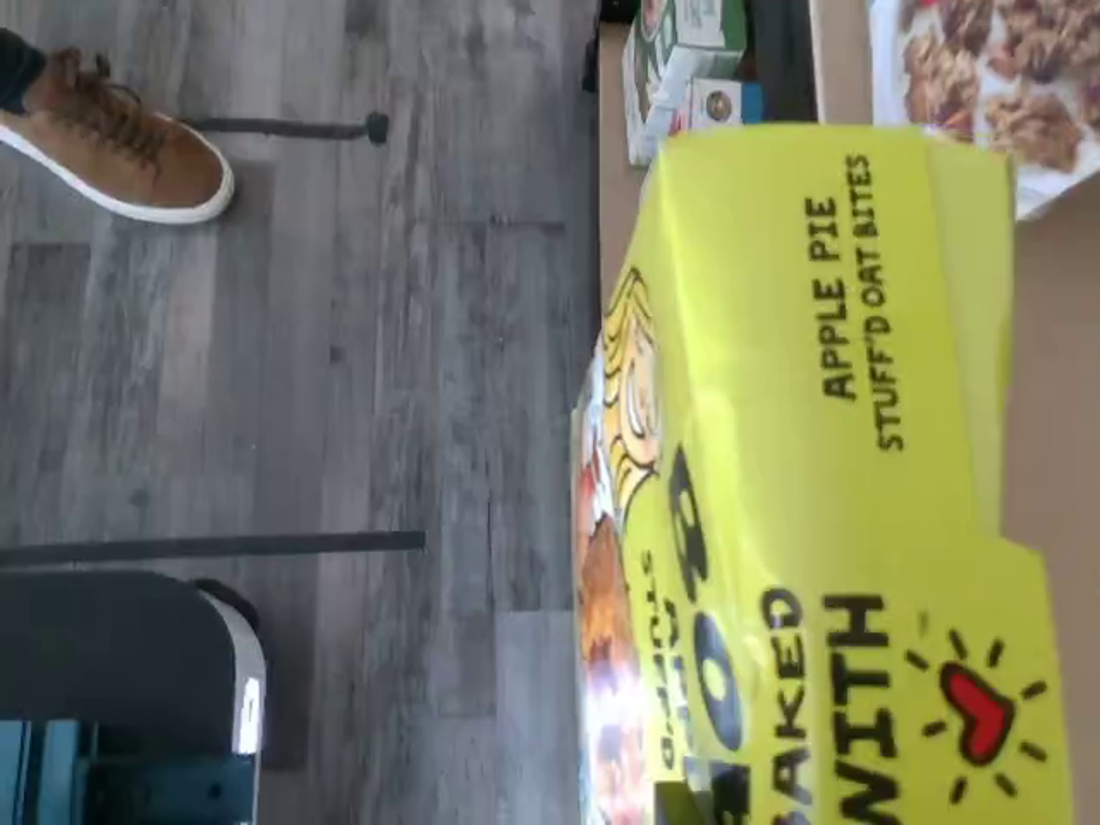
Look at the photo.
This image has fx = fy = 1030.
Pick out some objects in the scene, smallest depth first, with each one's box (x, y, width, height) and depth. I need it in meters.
1. granola snack bag: [871, 0, 229, 218]; 0.288 m
2. green and white box: [624, 0, 124, 165]; 0.895 m
3. brown leather shoe: [0, 48, 234, 177]; 1.033 m

